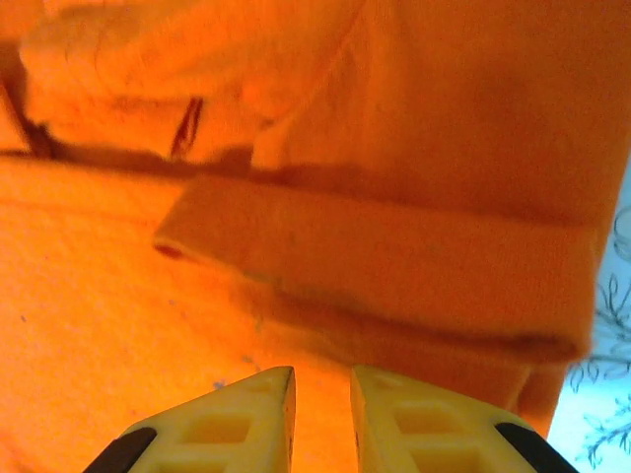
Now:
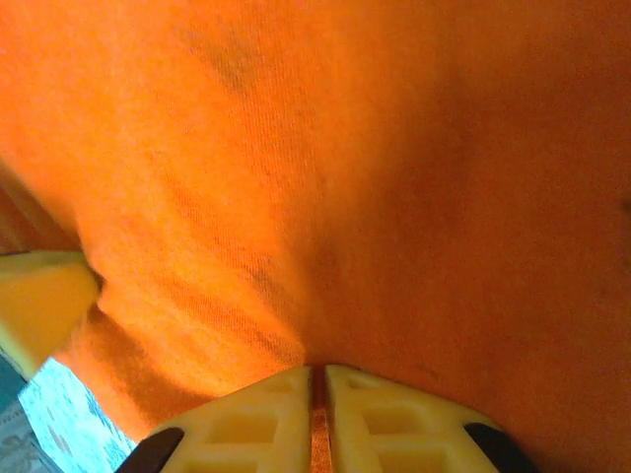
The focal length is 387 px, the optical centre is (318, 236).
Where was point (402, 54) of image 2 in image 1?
out of view
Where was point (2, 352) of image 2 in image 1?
out of view
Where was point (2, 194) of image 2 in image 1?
out of view
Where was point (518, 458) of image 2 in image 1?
on the gripper
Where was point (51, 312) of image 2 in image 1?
out of view
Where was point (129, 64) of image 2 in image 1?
out of view
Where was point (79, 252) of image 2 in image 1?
out of view
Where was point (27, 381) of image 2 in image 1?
out of view
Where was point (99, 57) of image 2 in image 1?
out of view
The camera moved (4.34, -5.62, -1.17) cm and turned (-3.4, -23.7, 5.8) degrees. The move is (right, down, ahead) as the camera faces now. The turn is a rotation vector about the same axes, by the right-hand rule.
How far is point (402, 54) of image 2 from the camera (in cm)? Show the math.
Match in image 1: out of view, so can't triangulate
Depth ~ 6.0 cm
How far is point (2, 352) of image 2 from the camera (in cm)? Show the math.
Match in image 1: out of view, so can't triangulate
Depth ~ 12.2 cm
